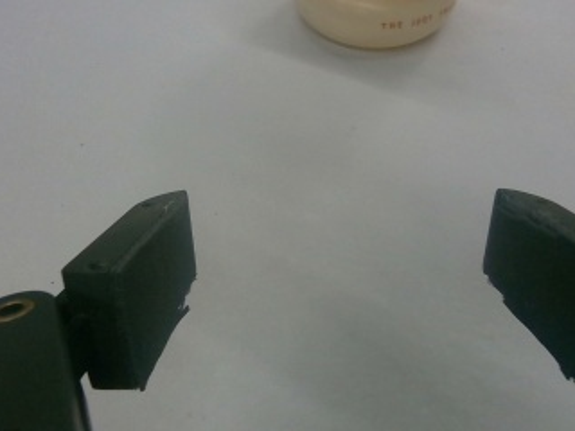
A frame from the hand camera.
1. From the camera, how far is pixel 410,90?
215 millimetres
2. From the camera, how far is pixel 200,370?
143 millimetres
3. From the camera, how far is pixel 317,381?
138 millimetres
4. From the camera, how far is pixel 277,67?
230 millimetres
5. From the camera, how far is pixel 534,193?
176 millimetres
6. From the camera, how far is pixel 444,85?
216 millimetres
